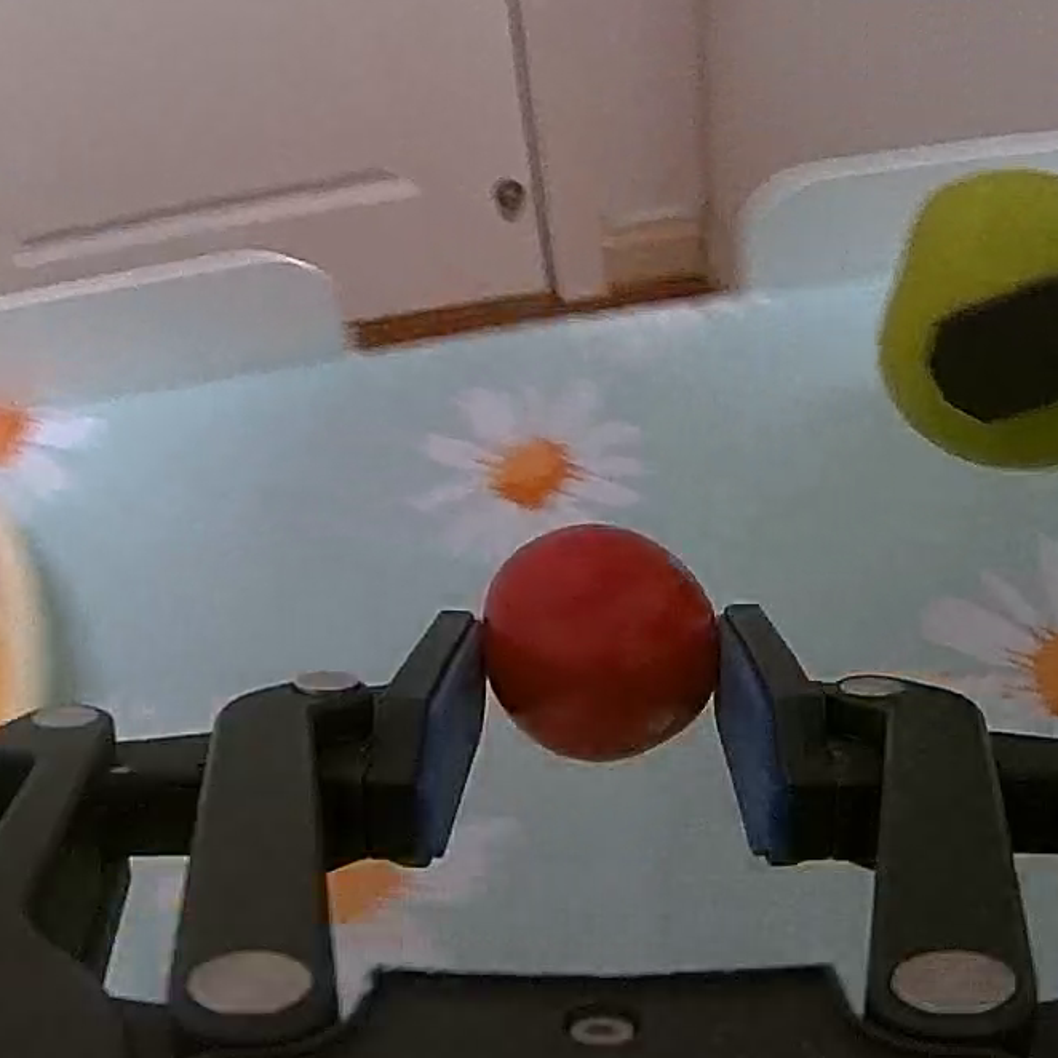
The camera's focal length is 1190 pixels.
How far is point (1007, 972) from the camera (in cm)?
6.1
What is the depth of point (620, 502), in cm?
27.0
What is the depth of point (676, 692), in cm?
13.7
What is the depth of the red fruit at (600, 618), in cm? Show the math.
Actual size ≈ 2.8 cm
Edge pixels: (600, 526), (600, 759)
Size in pixels = 759 − 526 = 233 px
Depth = focal length × actual size / size in pixels = 1190 × 2.8 / 233 = 14.3 cm
